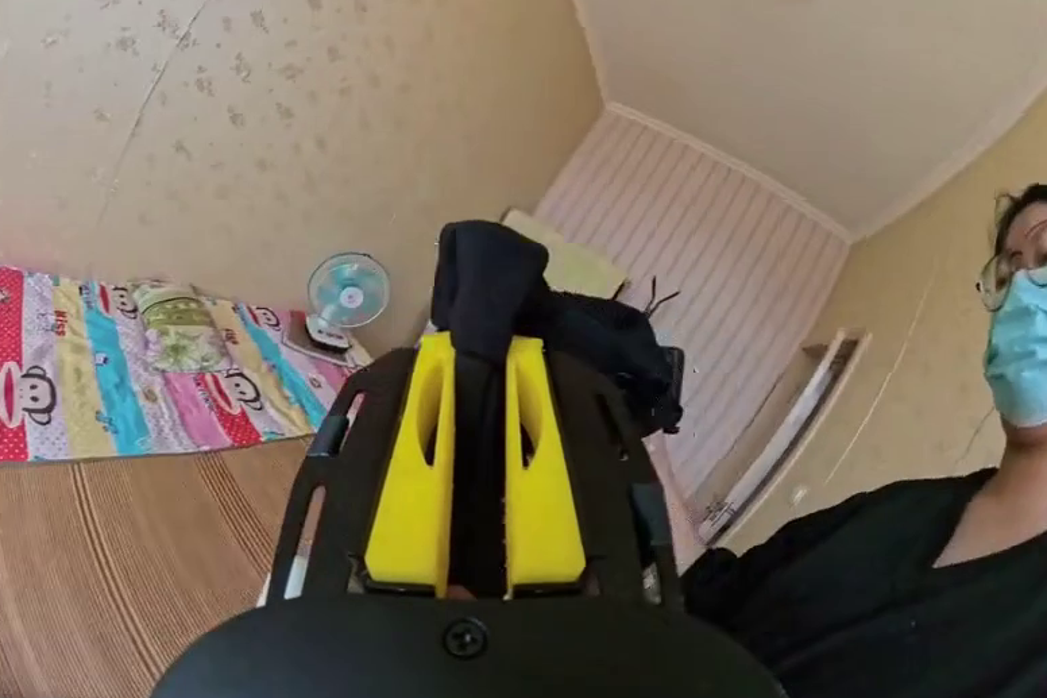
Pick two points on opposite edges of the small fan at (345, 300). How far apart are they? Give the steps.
Real size ≈ 37.5 cm
Edges: (315, 272), (368, 322)
Size in the image = sqrt((368 - 315)^2 + (322 - 272)^2) = 73 px
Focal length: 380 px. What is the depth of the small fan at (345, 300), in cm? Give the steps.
Depth = focal length * real size / size in the image = 380 * 37.5 / 73 = 195.2 cm
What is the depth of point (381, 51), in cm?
151.0
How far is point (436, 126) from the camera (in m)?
2.079
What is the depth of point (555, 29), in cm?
223.7
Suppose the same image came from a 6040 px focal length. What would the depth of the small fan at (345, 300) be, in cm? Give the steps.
Depth = focal length * real size / size in the image = 6040 * 37.5 / 73 = 3102.7 cm
